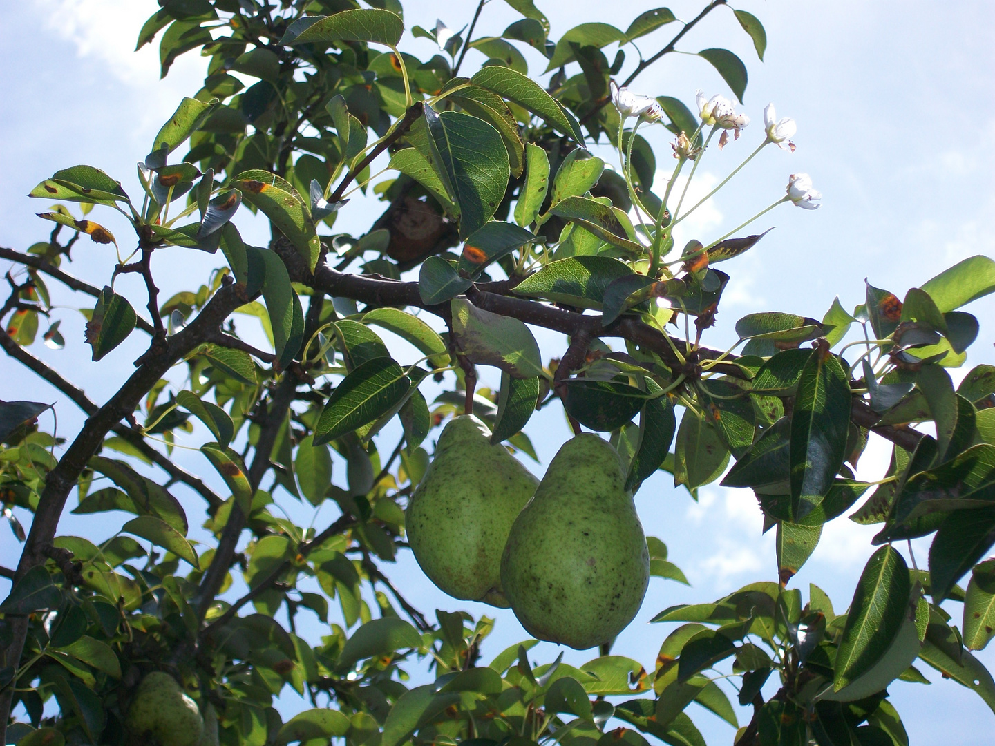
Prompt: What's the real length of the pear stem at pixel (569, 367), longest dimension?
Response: 0.048 meters

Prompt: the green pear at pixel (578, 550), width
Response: 0.064 meters

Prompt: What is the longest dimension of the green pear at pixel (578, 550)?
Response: 0.096 meters

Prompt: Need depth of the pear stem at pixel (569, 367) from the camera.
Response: 0.496 meters

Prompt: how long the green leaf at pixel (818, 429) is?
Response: 0.065 meters

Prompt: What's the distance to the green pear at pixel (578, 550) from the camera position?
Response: 0.485 meters

